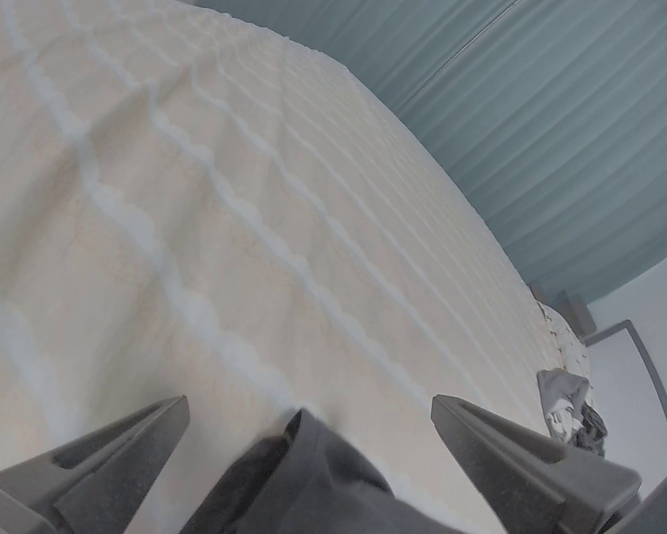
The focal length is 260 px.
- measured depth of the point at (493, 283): 24 in
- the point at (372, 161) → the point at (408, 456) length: 17 in
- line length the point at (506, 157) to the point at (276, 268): 60 in
